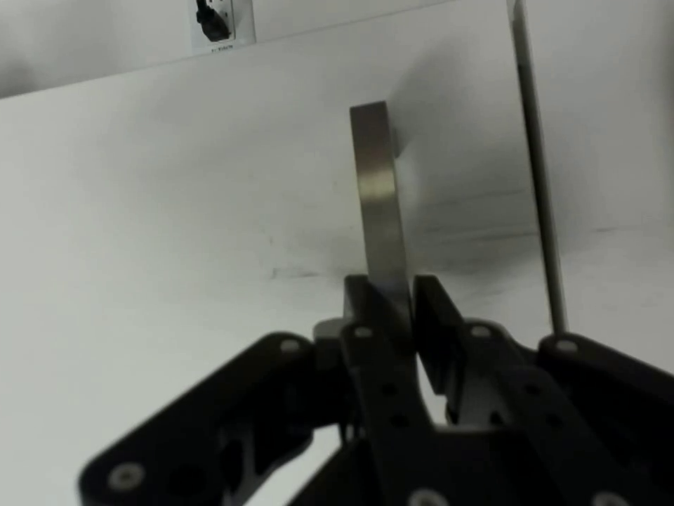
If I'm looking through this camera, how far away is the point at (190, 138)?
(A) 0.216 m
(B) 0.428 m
(A) 0.216 m
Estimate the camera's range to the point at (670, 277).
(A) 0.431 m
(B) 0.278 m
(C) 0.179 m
(C) 0.179 m
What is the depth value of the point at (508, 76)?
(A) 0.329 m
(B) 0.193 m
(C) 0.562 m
(B) 0.193 m
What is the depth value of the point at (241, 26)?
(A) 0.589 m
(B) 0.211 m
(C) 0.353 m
(A) 0.589 m
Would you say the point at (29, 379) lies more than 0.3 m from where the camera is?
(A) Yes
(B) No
(B) No
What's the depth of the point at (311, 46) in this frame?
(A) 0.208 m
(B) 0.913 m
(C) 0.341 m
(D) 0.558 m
(A) 0.208 m
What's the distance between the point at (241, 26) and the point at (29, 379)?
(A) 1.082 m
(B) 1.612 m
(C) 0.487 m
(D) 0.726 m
(C) 0.487 m
